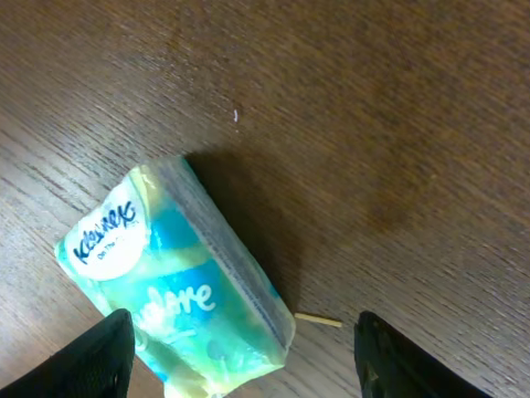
Looking down the gripper's axis, how far ahead of the tips is the soft teal-and-white tissue pack? (in m) Number only.
Answer: 0.015
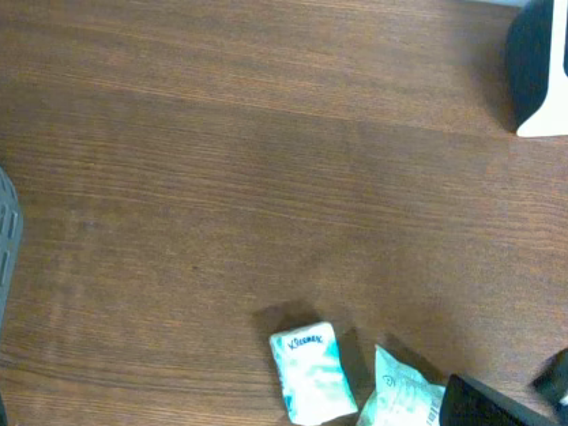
Looking down the gripper's axis, how far ahead of the tips is the soft teal-and-white tissue pack located at <316, 394>? (in m) Number only.
Answer: 0.194
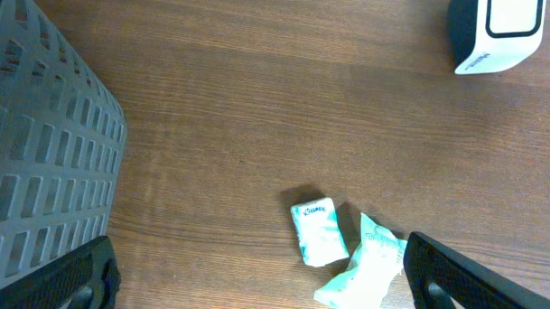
Looking down the gripper's axis, how far ahead of the tips is the grey perforated plastic bin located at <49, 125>? (in m) Number only.
Answer: 0.128
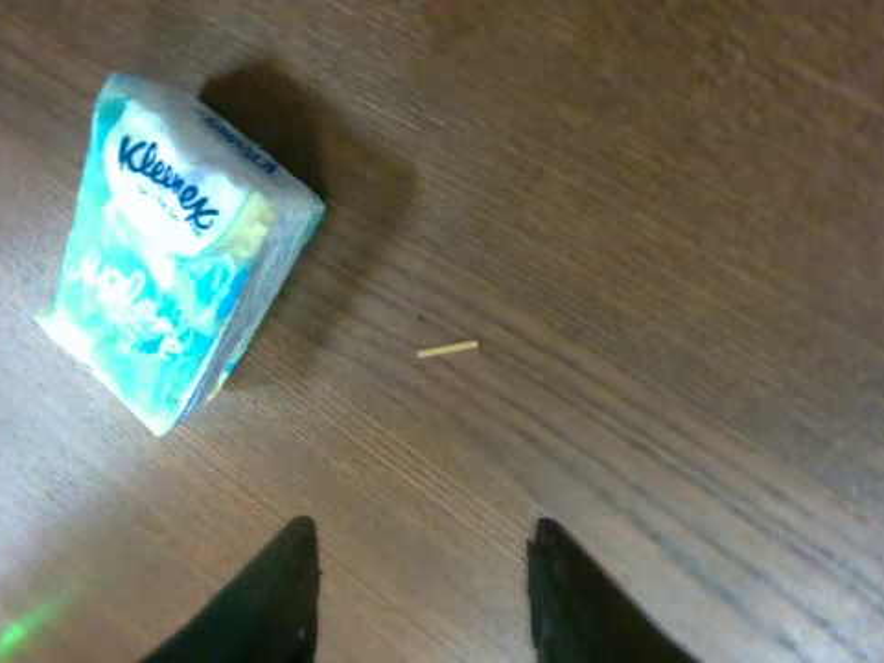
Looking down the gripper's axis, how far ahead of the tips is the soft teal-and-white tissue pack? (in m) Number only.
Answer: 0.047
